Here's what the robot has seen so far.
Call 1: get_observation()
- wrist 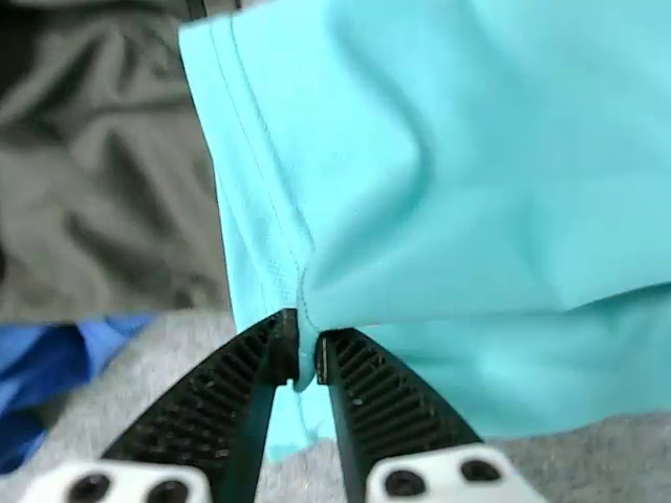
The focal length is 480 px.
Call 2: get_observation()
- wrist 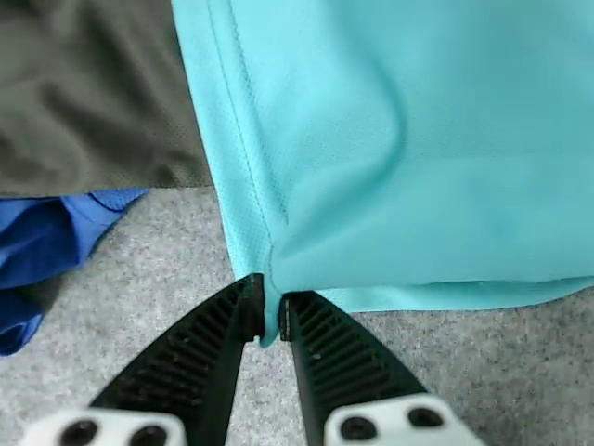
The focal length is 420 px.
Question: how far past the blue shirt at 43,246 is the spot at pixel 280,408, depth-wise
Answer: 2.7 cm

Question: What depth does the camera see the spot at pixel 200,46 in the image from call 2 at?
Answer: 14.2 cm

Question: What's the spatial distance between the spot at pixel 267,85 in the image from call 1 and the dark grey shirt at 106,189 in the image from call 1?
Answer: 6.8 cm

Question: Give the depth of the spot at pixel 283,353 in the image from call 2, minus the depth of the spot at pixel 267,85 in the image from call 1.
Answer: 3.0 cm

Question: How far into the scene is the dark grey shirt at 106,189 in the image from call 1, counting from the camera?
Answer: 16.4 cm

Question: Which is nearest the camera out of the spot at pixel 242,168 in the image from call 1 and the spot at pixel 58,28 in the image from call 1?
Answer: the spot at pixel 242,168 in the image from call 1

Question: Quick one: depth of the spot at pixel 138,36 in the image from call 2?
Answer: 14.9 cm

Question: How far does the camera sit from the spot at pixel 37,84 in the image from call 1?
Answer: 15.7 cm

